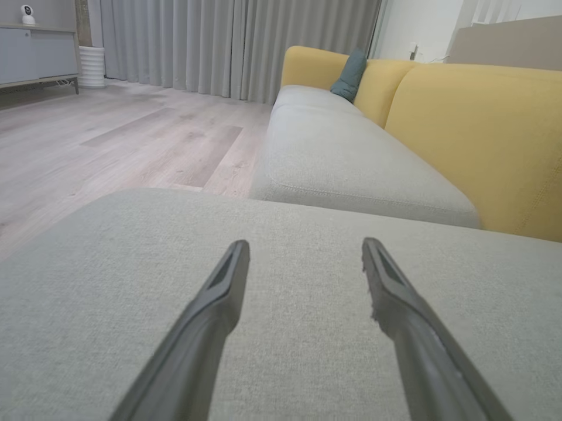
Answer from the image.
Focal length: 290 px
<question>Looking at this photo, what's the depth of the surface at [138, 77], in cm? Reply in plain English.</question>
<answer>The distance between the lens and the surface at [138, 77] is 357.9 cm.</answer>
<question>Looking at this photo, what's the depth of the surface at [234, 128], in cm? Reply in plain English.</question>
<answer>The distance between the lens and the surface at [234, 128] is 234.9 cm.</answer>
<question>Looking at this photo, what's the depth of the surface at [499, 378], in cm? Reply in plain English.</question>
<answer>The distance between the lens and the surface at [499, 378] is 21.1 cm.</answer>
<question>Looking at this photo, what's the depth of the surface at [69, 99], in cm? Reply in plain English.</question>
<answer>The distance between the lens and the surface at [69, 99] is 243.1 cm.</answer>
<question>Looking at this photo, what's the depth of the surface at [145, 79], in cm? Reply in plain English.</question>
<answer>The distance between the lens and the surface at [145, 79] is 358.8 cm.</answer>
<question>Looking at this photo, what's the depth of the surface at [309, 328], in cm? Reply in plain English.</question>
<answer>The distance between the lens and the surface at [309, 328] is 23.9 cm.</answer>
